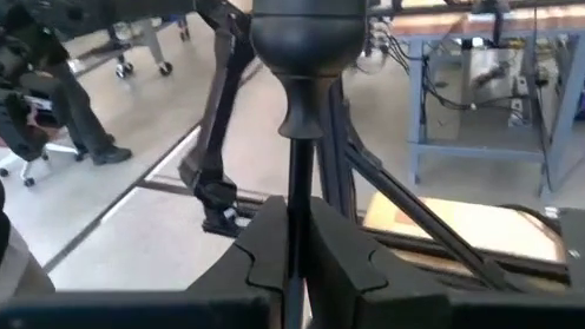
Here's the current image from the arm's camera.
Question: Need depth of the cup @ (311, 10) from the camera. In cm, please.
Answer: 7.9 centimetres from the camera.

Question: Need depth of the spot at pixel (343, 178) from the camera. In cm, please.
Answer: 54.0 centimetres from the camera.

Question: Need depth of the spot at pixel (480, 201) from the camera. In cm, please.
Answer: 190.0 centimetres from the camera.

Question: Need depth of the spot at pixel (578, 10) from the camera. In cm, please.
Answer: 140.9 centimetres from the camera.

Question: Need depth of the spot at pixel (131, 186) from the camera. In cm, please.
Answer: 244.1 centimetres from the camera.

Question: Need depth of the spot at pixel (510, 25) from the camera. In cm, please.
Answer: 145.4 centimetres from the camera.

